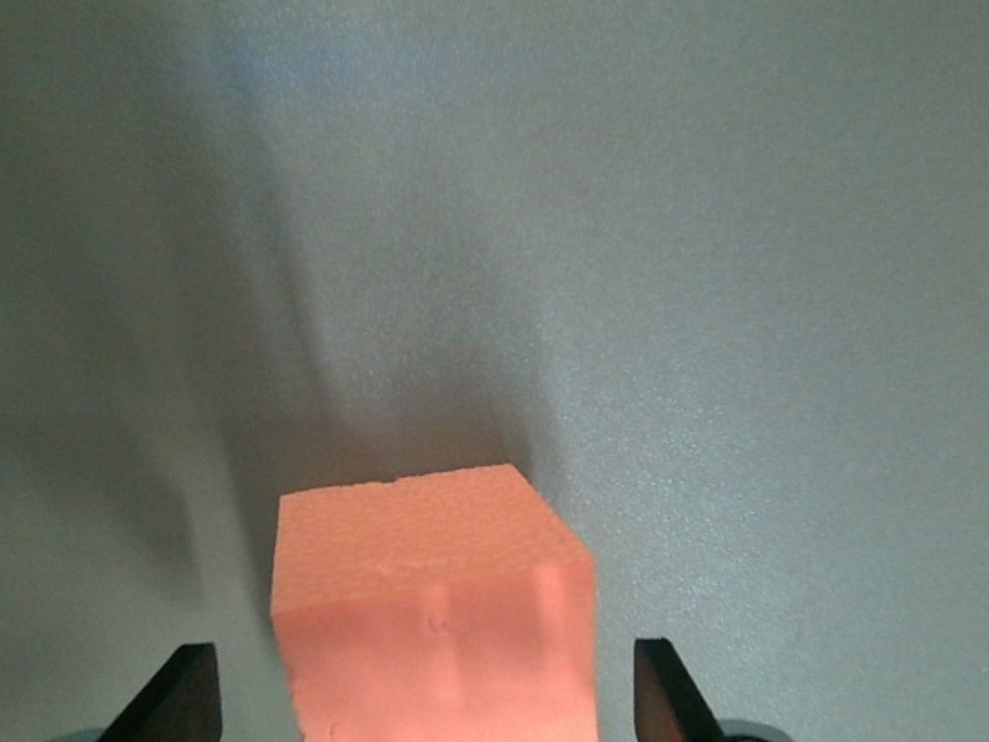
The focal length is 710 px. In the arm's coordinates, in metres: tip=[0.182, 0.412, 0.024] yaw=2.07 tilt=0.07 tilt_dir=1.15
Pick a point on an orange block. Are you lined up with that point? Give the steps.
Orange block: at (436, 595)
Where the gripper would land: (427, 649)
Offset right in the image ≈ 0.002 m
Offset up in the image ≈ 0.029 m
Image right, in the arm's axes = (cos(yaw), sin(yaw)) = (cos(2.07), sin(2.07)) = (-0.479, 0.878)
Image up, in the arm's axes = (-sin(yaw), cos(yaw)) = (-0.878, -0.479)
Move = offset right × image right + offset up × image up = 0.002 × (-0.479, 0.878) + 0.029 × (-0.878, -0.479) = (-0.026, -0.012) m
Goal = tip + move = (0.182, 0.412) + (-0.026, -0.012) = (0.156, 0.400) m
Length of the move = √((-0.026)² + (-0.012)²) = 0.029 m
Lined up (within 0.02 m)? 0.029 ≥ 0.02, so no
